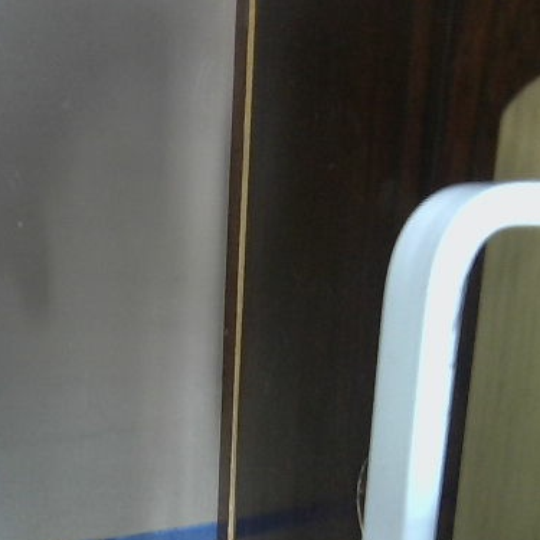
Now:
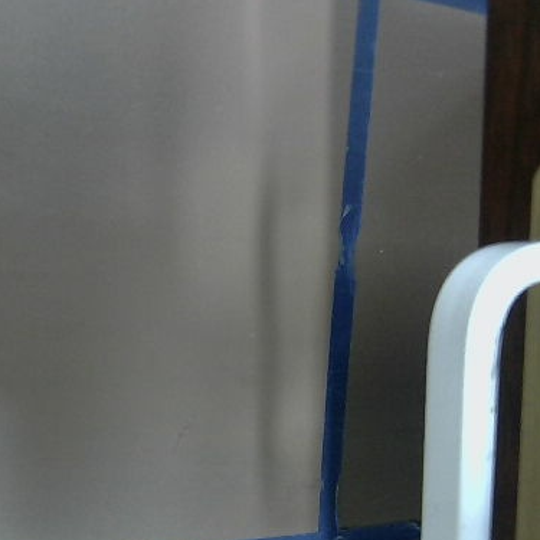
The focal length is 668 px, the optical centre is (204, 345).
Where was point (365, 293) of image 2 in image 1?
[1, 277]
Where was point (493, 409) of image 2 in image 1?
moved
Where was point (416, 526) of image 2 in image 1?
out of view
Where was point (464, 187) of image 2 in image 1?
[133, 142]
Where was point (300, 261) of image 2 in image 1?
out of view
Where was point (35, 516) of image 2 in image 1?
out of view
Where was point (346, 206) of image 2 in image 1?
out of view
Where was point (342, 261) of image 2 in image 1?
out of view
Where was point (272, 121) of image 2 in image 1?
out of view
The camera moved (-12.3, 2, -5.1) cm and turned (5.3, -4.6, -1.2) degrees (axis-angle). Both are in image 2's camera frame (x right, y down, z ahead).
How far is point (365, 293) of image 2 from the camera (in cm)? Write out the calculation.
Match in image 1: (1, 277)
Lens distortion: small
Corrected for the turn = (1, 277) rotated by (-5.3, 4.6, 1.2) degrees = (60, 336)
Parallax in x = 60 - 365 = -305 px
Pixels from centre = 60 - 204 = -144 px
Depth = (focal length * move right - pixels from centre * move ahead) / parallax = (668 * (-12.3) - (-144) * (-5.1)) / (-305) = (-8216.4 - 734.4) / (-305) = -8950.8 / (-305) = 29.3 cm
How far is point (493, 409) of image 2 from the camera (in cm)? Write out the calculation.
Match in image 1: it moved, so can't triangulate
Depth: about 14.1 cm
